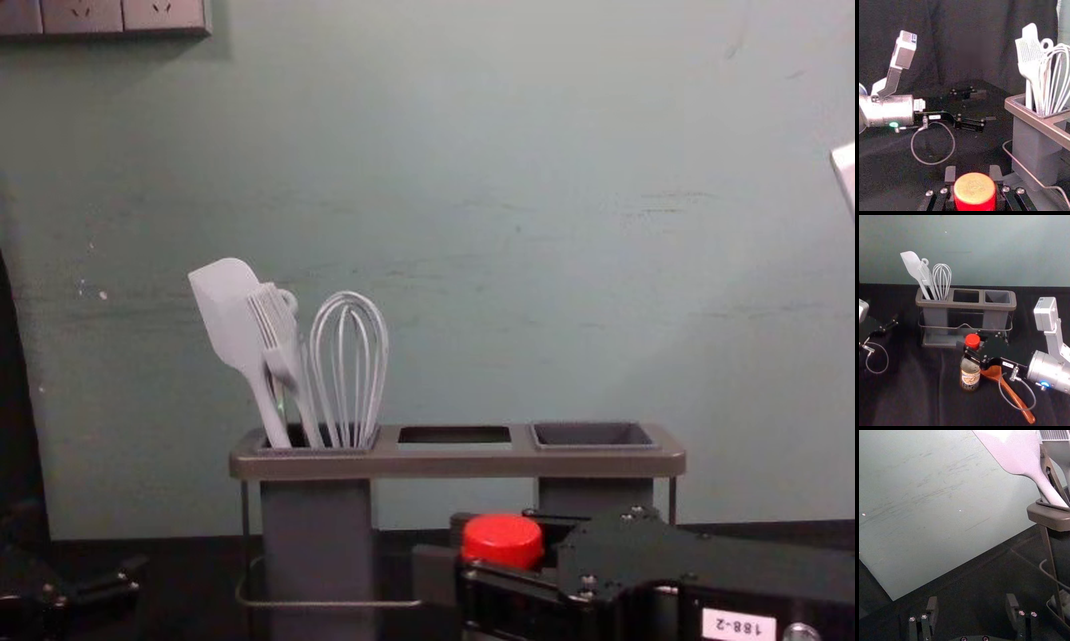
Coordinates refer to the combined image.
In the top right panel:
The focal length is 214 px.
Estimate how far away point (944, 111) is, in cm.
39.3
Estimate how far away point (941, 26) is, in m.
0.798
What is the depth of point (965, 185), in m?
0.135
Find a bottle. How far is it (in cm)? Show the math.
Location: (975, 195)
Edges: (954, 195), (996, 192)
Apparent size = sqrt((996 - 954)^2 + (195 - 192)^2) = 42 px
Physical size: about 2.6 cm
Depth = focal length * physical size / apparent size = 214 * 2.6 / 42 = 13.2 cm
